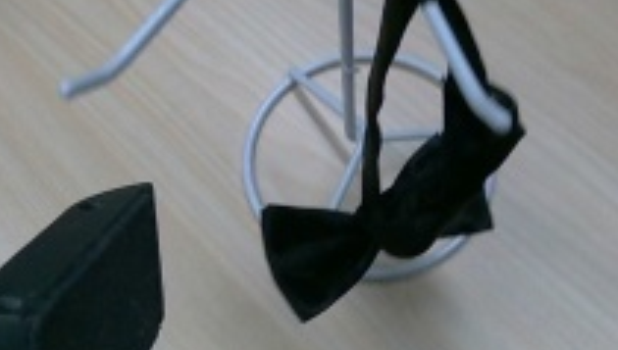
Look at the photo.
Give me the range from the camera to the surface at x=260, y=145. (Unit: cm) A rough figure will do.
It's about 36 centimeters away.
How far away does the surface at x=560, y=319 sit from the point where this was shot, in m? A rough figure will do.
About 0.31 meters from the camera.
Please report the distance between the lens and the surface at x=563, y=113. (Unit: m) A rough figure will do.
It's roughly 0.36 meters from the lens.
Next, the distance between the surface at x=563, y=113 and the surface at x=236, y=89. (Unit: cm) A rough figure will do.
~19 centimeters
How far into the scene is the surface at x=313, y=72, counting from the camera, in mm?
374 millimeters or so.
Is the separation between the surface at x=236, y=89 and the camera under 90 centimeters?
yep
